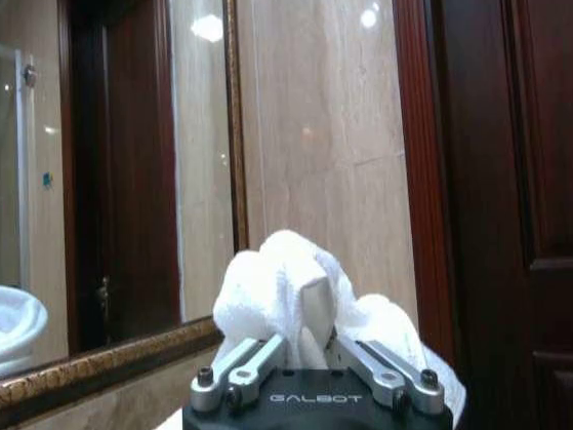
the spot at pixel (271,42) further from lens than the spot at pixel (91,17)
no

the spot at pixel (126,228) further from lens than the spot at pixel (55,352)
no

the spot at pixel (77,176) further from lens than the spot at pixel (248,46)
yes

